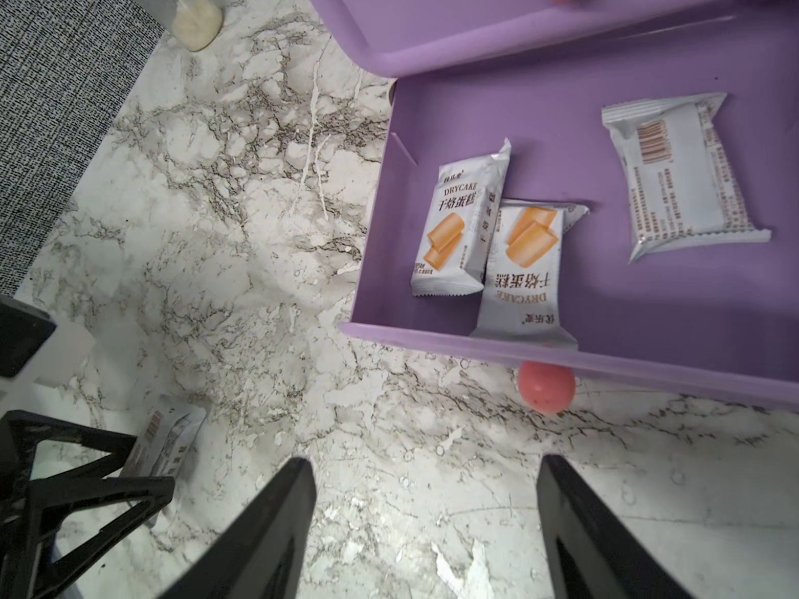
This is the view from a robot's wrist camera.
Relative move from jaws to the purple bottom drawer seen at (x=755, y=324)?
Right 14.7 cm, then up 0.4 cm, then forward 6.8 cm.
